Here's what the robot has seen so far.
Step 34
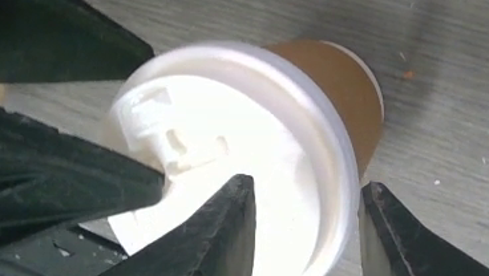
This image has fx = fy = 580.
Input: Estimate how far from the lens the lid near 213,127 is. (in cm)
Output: I'd estimate 17.0 centimetres.
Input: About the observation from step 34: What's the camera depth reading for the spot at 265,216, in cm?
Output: That's 17.1 centimetres.
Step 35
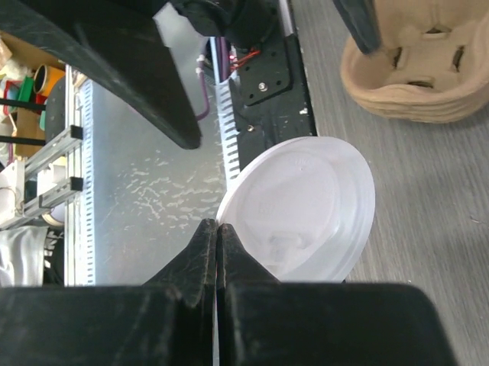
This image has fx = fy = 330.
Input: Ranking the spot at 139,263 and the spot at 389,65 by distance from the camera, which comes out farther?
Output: The spot at 139,263 is further.
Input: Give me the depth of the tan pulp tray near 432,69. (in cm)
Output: The tan pulp tray near 432,69 sits about 27.5 centimetres away.
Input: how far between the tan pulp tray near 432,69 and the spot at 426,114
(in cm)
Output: Roughly 5.3 centimetres.
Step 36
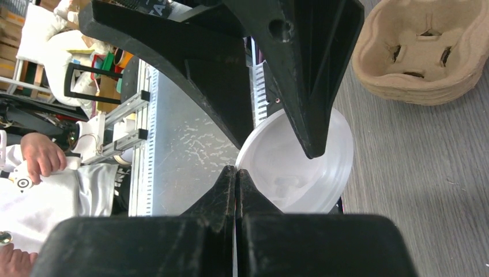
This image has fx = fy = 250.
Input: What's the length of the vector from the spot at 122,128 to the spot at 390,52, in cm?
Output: About 78.7 centimetres apart.
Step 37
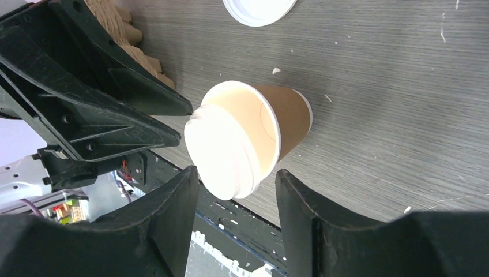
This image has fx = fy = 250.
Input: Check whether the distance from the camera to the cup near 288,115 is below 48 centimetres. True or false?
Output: True.
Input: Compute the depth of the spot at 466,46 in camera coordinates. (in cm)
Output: Approximately 17.4 centimetres.
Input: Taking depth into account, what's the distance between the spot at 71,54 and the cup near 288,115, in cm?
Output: I get 17.4 centimetres.
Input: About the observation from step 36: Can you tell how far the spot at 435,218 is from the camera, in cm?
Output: Approximately 26.2 centimetres.
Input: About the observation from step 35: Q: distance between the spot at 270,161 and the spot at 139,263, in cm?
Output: 44.4 centimetres
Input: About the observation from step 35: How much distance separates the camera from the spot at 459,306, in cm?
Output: That's 27.6 centimetres.
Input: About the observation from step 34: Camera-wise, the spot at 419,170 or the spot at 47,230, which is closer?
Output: Pretty sure it's the spot at 47,230.
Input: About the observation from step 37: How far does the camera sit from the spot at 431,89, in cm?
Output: The spot at 431,89 sits about 19.2 centimetres away.
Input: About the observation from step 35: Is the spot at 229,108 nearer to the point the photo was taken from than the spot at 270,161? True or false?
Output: False.
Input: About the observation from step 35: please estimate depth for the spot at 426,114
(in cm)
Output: 24.9 centimetres from the camera.
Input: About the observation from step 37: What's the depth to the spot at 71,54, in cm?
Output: Around 18.7 centimetres.
